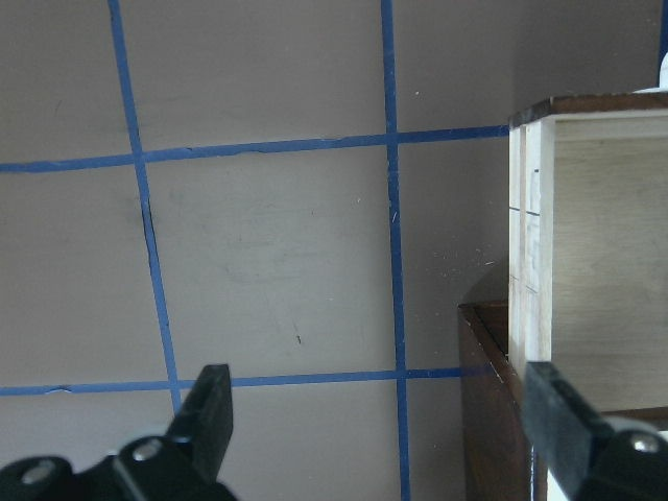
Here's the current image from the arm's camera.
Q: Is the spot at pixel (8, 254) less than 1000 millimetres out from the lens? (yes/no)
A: yes
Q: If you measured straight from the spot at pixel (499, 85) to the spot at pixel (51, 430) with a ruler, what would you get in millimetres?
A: about 581 millimetres
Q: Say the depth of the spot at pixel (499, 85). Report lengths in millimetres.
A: about 433 millimetres
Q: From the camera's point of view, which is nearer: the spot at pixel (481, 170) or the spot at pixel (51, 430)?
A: the spot at pixel (481, 170)
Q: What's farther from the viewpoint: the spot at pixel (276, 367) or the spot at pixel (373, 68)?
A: the spot at pixel (276, 367)
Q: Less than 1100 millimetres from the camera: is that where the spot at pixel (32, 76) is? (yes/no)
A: yes
